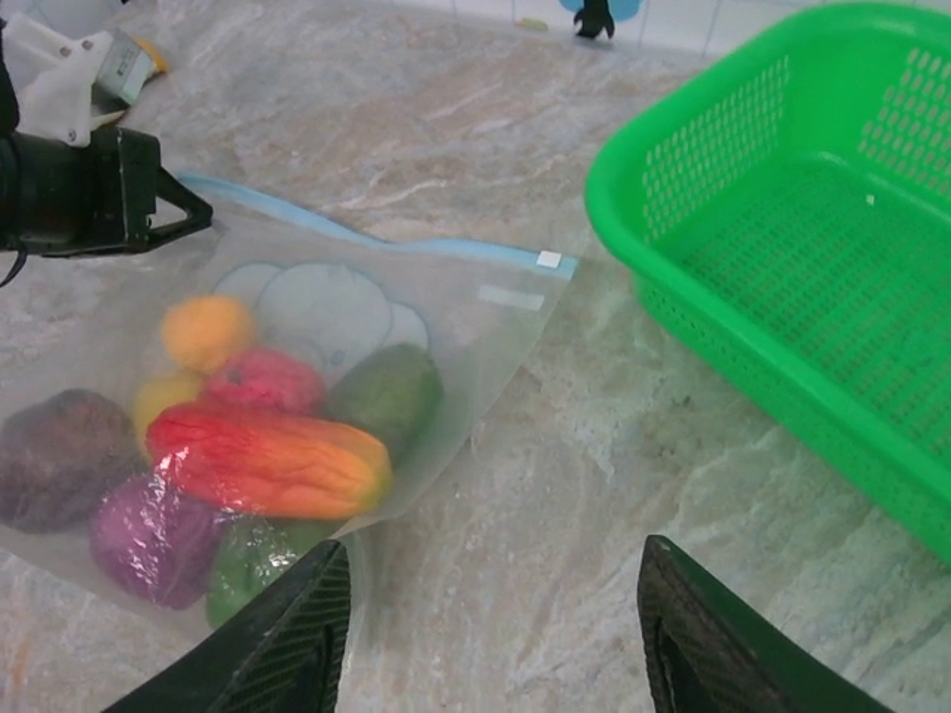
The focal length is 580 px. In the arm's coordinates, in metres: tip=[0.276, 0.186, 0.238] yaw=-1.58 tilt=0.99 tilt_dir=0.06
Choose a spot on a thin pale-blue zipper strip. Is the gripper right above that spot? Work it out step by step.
Thin pale-blue zipper strip: at (372, 238)
Where the gripper would land: (542, 654)
Gap right in the picture ≈ -0.116 m
Gap up in the picture ≈ 0.283 m
Picture right, in the arm's axes = (cos(yaw), sin(yaw)) = (cos(-1.58), sin(-1.58)) = (-0.009, -1.000)
Picture up, in the arm's axes = (-sin(yaw), cos(yaw)) = (1.000, -0.009)
Move = gap right × picture right + gap up × picture up = -0.116 × (-0.009, -1.000) + 0.283 × (1.000, -0.009) = (0.284, 0.113) m
Target = tip + move = (0.276, 0.186) + (0.284, 0.113) = (0.560, 0.299) m
Length of the move = √(0.284² + 0.113²) = 0.306 m
Lined up (within 0.02 m)? 0.306 ≥ 0.02, so no
